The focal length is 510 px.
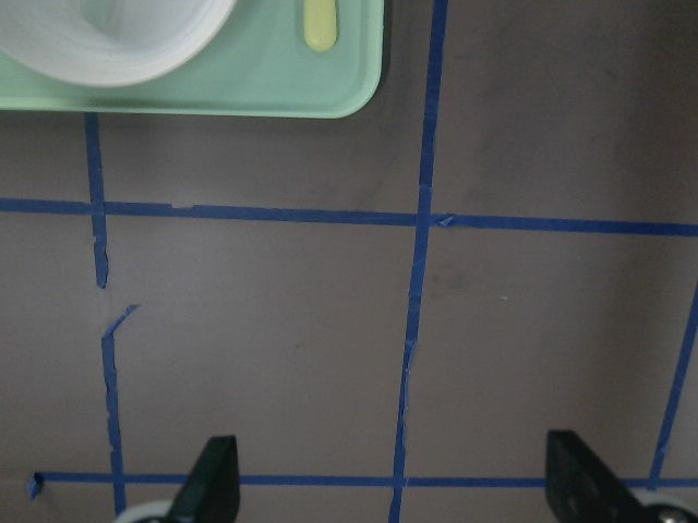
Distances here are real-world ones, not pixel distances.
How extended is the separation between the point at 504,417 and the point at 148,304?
31.4cm

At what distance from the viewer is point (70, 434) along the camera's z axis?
42.6 cm

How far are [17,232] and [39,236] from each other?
0.053 ft

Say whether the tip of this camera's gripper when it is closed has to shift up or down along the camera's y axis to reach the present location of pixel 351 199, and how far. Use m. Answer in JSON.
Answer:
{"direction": "up", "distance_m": 0.106}

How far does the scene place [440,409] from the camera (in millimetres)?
437

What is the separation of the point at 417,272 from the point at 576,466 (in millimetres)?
281

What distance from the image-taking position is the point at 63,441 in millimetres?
427

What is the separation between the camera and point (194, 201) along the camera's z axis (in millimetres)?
380

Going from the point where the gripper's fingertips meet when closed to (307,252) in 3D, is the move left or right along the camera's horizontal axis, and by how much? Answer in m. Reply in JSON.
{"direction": "left", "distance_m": 0.046}

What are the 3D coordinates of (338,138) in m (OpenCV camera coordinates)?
(-0.009, -0.092, 0.373)

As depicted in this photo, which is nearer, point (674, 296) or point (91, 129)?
point (91, 129)

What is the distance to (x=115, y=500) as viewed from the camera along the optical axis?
44.5 centimetres

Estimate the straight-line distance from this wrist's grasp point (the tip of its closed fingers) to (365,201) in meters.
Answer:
0.249

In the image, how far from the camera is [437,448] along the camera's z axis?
1.467 ft

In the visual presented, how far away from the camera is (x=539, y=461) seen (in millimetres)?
456

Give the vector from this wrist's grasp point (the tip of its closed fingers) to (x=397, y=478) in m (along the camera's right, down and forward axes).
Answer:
(0.030, 0.136, 0.293)

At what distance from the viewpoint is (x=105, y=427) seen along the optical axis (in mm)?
426

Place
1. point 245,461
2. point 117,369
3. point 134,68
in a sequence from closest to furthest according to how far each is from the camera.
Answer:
1. point 134,68
2. point 117,369
3. point 245,461

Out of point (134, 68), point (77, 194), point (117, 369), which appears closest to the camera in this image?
point (134, 68)

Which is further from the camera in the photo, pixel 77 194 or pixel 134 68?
pixel 77 194

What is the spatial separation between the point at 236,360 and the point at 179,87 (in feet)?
0.701

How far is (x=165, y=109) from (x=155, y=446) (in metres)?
0.279

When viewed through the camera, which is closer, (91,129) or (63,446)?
(91,129)

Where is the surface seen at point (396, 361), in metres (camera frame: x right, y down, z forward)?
(0.038, 0.082, 0.423)

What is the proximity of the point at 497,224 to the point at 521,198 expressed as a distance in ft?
0.088

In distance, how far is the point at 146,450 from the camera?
43.3 centimetres

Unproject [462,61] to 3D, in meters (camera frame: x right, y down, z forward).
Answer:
(0.081, -0.145, 0.362)
